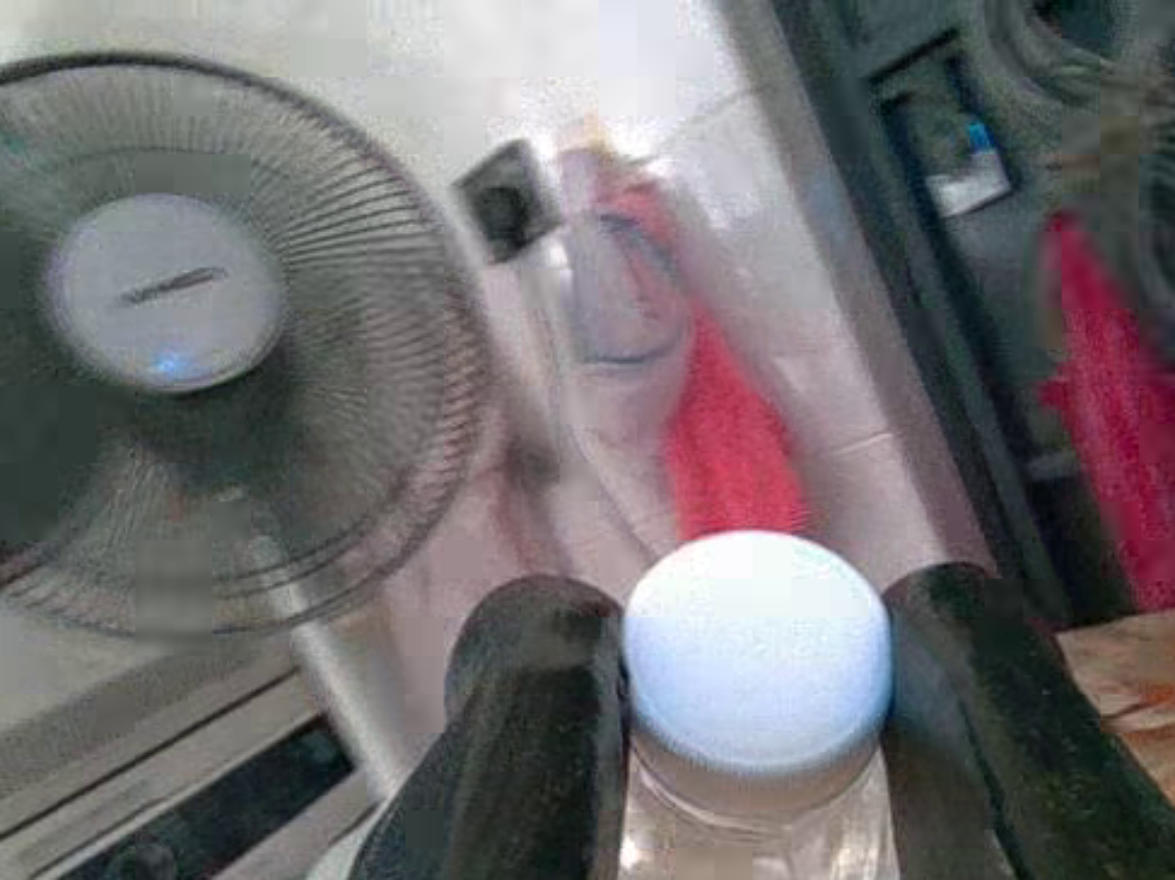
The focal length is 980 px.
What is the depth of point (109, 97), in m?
0.547
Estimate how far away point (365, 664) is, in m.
0.689
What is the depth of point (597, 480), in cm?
94.8
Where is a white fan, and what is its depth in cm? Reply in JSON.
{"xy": [172, 362], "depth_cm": 56.5}
